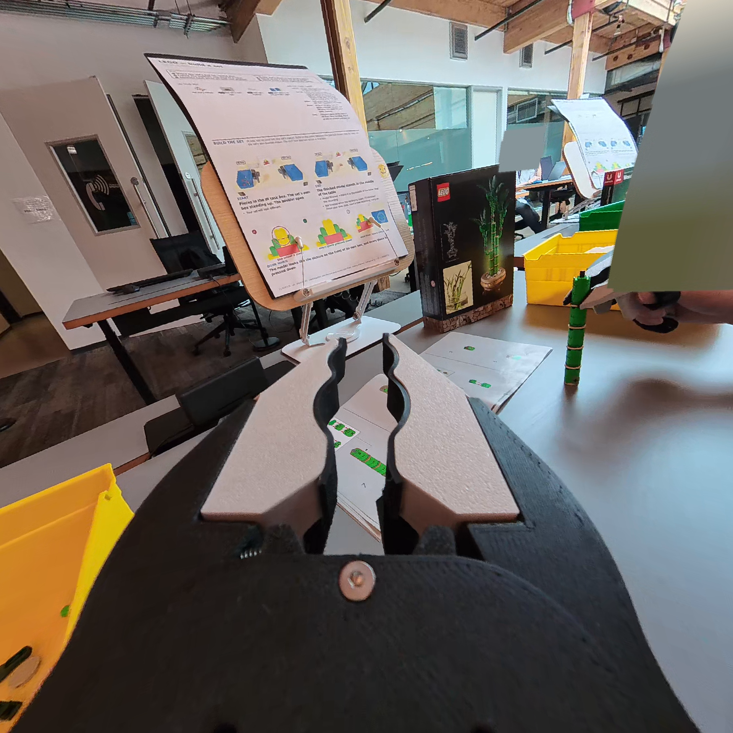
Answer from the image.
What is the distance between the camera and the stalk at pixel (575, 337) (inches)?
Roughly 14.2in
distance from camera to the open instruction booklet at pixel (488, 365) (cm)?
Roughly 46.7cm
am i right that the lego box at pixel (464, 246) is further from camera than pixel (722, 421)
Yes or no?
Yes
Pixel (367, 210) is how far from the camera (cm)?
Roughly 56.0cm
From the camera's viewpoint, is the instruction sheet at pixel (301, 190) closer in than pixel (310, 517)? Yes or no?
No
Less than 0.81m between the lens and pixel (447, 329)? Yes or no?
Yes
